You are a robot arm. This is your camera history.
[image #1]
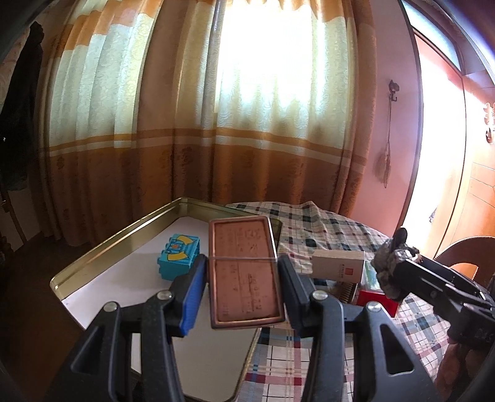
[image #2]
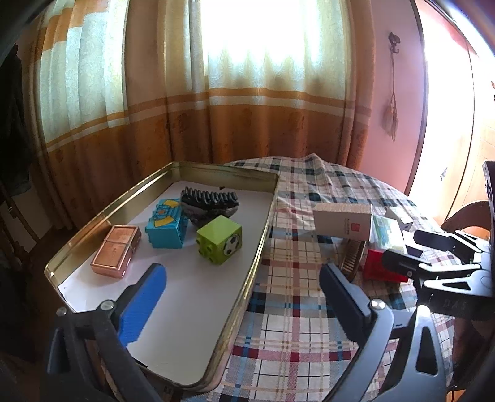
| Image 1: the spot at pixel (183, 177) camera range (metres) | 0.756 |
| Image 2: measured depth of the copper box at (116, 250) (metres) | 0.177 |
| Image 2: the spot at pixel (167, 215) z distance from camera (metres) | 0.213 |
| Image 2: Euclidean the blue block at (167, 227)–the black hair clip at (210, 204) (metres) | 0.057 |
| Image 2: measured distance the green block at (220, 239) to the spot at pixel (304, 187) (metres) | 0.237 |
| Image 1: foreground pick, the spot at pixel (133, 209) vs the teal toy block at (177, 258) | teal toy block at (177, 258) |
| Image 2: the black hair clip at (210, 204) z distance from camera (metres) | 0.218 |
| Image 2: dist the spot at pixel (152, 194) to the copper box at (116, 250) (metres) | 0.132 |
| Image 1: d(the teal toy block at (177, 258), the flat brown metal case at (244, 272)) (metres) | 0.129 |
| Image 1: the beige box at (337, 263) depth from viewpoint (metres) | 0.229 |
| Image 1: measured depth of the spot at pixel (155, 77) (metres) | 0.523 |
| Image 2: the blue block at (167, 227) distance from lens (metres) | 0.195 |
